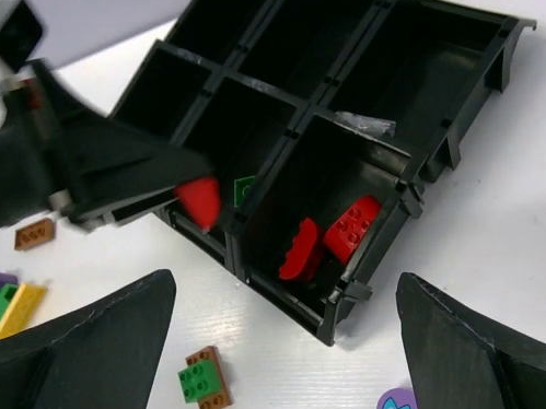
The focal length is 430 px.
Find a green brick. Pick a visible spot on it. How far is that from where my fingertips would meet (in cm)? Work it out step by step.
Where the fingertips would meet: at (283, 283), depth ≈ 14.9 cm
Green brick: at (198, 378), depth ≈ 42.6 cm
Ahead = object depth - fingertip depth = 42.6 - 14.9 = 27.7 cm
Right of the fingertips ≈ -9.4 cm
Down from the fingertips ≈ 13.0 cm
Total distance = √(ahead² + right² + down²) = √(27.7² + (-9.4)² + 13.0²) = 32.0 cm
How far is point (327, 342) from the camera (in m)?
0.375
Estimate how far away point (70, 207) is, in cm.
24.8
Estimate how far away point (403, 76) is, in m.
0.456
